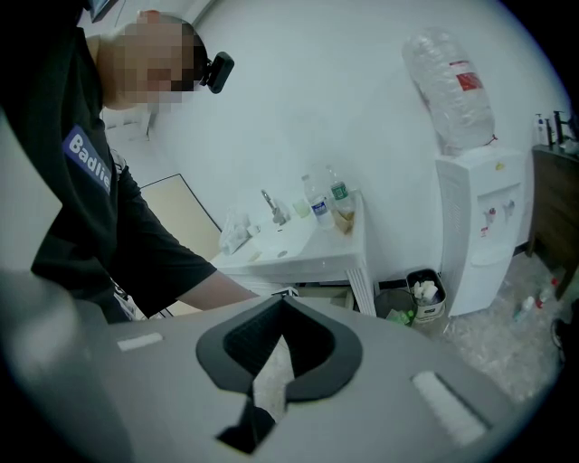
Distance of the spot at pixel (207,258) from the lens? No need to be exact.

In camera coordinates, the spot at pixel (207,258) has a depth of 126cm.

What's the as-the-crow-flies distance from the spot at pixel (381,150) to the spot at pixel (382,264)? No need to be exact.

The real-world distance between the spot at pixel (381,150) and the spot at pixel (382,264) is approximately 70cm.

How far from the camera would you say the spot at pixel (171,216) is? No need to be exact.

Seen from the camera, the spot at pixel (171,216) lies at a depth of 114cm.

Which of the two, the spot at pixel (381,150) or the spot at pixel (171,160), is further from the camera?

Of the two, the spot at pixel (381,150) and the spot at pixel (171,160), the farther is the spot at pixel (171,160).

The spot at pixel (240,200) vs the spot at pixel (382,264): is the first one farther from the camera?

yes

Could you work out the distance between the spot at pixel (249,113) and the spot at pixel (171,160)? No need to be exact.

Straight-line distance, the spot at pixel (249,113) to the spot at pixel (171,160): 136cm.

